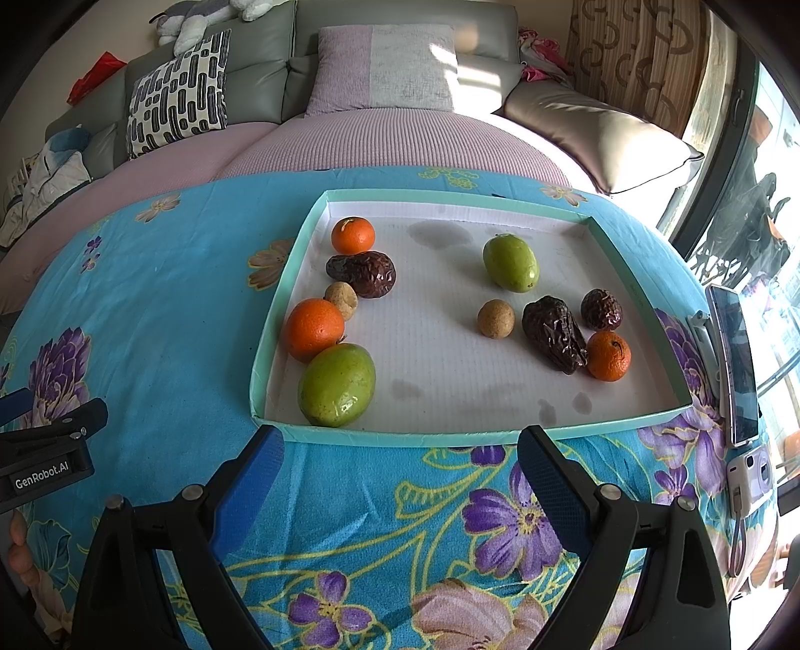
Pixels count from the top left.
**What is the depth value of the blue floral cloth, in inches?**
About 5.1 inches

**How wide do my fingers need to spread to hold the big green fruit at (337, 384), in inches?**
About 1.5 inches

**Determine the distance from the dark wrinkled date at (548, 323) to the big green fruit at (337, 384). Answer in inches.**
About 5.3 inches

**Quick one: the small orange at (354, 233) or the dark wrinkled date at (548, 323), which is farther out from the camera?**
The small orange

**Find the real distance, not the image one, between the blue floral cloth at (368, 547) and the small orange at (354, 233). Answer in inches.**
About 8.5 inches

